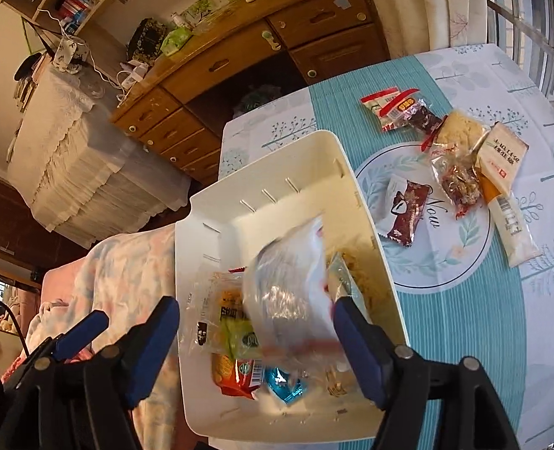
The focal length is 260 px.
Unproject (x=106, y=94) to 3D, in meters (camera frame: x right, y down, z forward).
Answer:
(-0.860, -0.689, 0.981)

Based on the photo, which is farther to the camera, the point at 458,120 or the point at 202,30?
the point at 202,30

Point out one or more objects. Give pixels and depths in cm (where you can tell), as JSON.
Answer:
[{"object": "tablecloth", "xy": [549, 278]}, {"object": "blurred clear bag", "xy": [289, 291]}, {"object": "desk", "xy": [465, 320], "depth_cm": 20.9}, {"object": "white bin", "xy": [280, 161], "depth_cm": 31.8}]

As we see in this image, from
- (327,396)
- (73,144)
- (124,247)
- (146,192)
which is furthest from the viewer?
(146,192)

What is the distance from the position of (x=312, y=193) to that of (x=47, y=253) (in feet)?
10.682

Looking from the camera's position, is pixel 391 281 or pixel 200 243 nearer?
pixel 391 281

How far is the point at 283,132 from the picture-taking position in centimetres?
43.9

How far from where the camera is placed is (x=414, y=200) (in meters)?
0.279

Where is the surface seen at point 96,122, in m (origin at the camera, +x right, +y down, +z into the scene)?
(-0.880, -0.520, 0.966)

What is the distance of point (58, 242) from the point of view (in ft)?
7.429

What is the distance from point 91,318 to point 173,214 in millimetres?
1458

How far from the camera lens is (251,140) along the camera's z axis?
470mm

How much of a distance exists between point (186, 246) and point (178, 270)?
43mm

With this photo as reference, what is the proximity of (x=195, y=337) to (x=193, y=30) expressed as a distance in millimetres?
1198

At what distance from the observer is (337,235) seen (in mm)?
320

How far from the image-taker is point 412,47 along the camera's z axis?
379 millimetres

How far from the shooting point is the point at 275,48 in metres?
0.746

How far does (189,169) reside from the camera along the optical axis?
4.424ft
